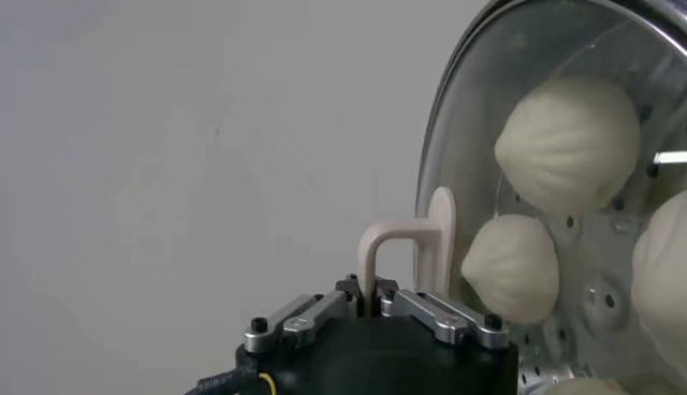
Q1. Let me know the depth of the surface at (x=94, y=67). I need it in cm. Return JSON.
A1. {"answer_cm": 47.3}

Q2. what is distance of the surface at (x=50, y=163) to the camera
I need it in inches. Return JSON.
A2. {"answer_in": 18.8}

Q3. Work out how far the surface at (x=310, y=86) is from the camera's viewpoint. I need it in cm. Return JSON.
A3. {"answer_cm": 48.3}

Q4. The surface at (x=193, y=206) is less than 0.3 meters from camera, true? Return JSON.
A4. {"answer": false}

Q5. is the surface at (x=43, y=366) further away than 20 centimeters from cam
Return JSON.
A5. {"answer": true}

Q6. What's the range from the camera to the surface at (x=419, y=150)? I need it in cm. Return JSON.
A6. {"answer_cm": 48.9}

